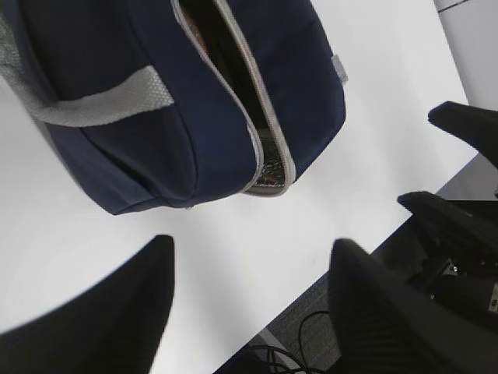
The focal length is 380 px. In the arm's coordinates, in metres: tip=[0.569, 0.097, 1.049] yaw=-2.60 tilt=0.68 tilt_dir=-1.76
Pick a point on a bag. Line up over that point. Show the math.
Bag: pixel (173, 103)
Where the gripper would land: (112, 236)
Offset right in the image ≈ -0.014 m (measured in the arm's xy plane; from this camera angle, the point appears right of the landing spot)
Offset up in the image ≈ 0.066 m
Image right, in the arm's axes = (cos(yaw), sin(yaw)) = (cos(-2.60), sin(-2.60)) = (-0.857, -0.516)
Image up, in the arm's axes = (-sin(yaw), cos(yaw)) = (0.516, -0.857)
Move = offset right × image right + offset up × image up = -0.014 × (-0.857, -0.516) + 0.066 × (0.516, -0.857) = (0.046, -0.049) m
Goal = tip + move = (0.569, 0.097) + (0.046, -0.049) = (0.615, 0.048) m
Distance to move = √(0.046² + (-0.049)²) = 0.067 m
Lined up before moving (within 0.02 m)? 0.067 ≥ 0.02, so no
